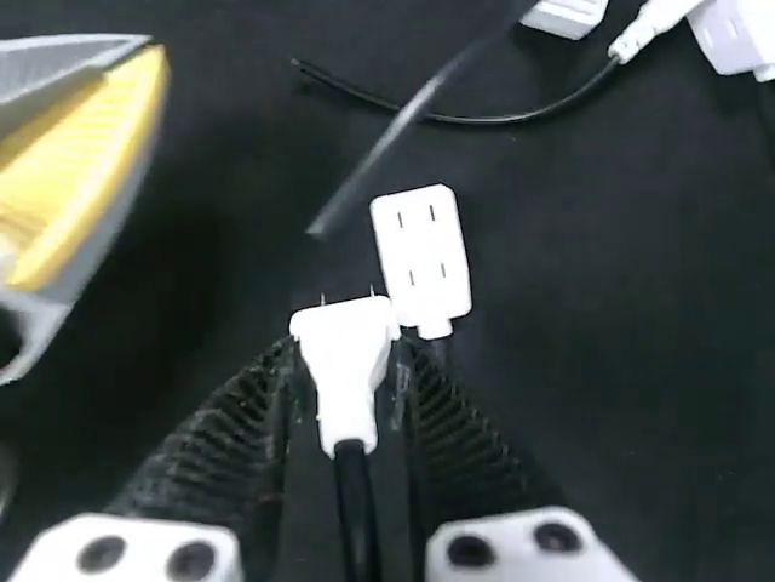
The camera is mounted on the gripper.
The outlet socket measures 3.2 cm across.
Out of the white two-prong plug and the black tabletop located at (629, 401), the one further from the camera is the black tabletop.
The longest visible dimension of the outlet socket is 5.7 cm.
